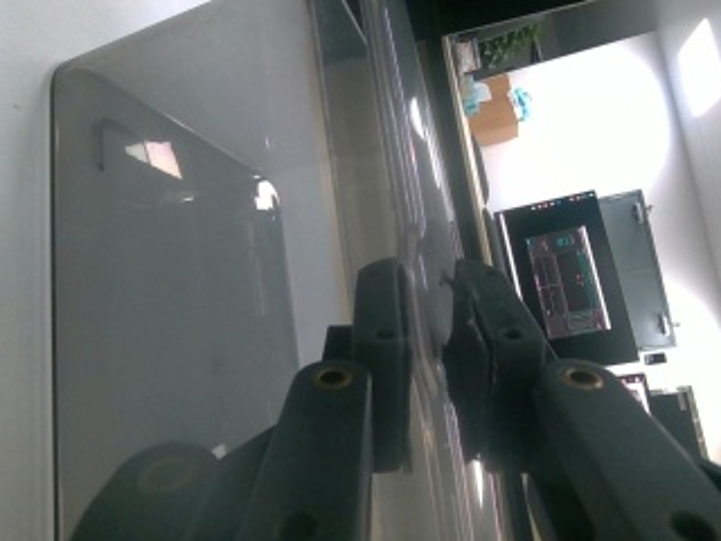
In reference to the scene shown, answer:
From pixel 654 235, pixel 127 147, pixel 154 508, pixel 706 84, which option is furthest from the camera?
pixel 654 235

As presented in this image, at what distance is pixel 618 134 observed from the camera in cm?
382.7

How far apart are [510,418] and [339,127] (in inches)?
2.81

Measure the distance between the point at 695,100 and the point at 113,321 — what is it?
14.490 feet

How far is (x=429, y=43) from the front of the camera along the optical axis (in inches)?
45.68

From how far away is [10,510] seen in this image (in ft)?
0.440

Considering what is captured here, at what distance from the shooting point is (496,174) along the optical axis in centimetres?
404.3

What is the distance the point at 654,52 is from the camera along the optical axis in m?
3.789

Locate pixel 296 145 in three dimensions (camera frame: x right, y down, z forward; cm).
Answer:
(-3.5, -6.8, 26.7)

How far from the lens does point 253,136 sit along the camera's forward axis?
251mm

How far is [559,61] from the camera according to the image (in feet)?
12.975

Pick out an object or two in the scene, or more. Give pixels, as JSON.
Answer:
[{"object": "box wall", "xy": [176, 314]}]

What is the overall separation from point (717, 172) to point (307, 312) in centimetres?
415.2

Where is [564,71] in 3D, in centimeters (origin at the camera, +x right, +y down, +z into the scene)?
(168.4, -164.7, 394.6)

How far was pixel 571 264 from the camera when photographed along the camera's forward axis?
1666 mm

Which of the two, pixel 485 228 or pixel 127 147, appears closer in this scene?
pixel 127 147

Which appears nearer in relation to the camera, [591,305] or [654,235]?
[591,305]

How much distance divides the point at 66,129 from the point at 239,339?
0.125m
